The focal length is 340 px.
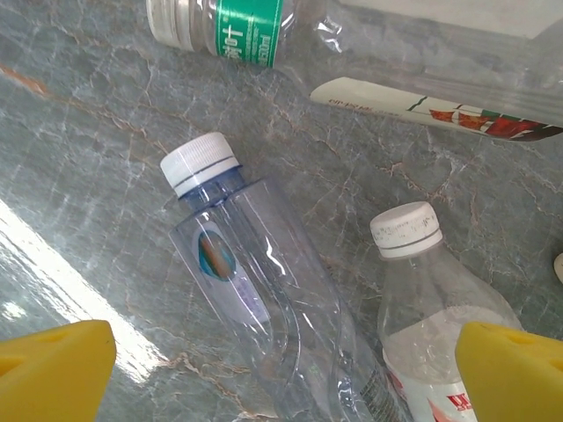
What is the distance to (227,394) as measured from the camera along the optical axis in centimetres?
18.8

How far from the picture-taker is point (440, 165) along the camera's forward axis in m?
0.207

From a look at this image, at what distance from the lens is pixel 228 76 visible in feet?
0.611

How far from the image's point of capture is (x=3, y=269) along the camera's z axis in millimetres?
170

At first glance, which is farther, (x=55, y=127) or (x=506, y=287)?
(x=506, y=287)

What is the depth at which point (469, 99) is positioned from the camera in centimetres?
14.9

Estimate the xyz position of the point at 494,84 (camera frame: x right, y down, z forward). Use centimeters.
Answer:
(9.0, -5.3, 14.5)

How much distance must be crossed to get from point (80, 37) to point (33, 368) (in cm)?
17.0

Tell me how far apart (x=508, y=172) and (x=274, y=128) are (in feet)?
0.492

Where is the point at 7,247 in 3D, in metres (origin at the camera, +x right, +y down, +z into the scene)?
(-0.139, 0.020, 0.170)

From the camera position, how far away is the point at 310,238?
195 mm

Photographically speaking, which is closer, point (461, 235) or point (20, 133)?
point (20, 133)

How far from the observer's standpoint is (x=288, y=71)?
0.161 meters

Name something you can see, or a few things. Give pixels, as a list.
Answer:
- clear white-capped bottle (256,300)

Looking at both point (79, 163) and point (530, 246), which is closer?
point (79, 163)

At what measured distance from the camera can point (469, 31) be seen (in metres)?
0.142

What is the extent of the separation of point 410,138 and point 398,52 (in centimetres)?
7.2

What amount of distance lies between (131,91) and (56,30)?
46mm
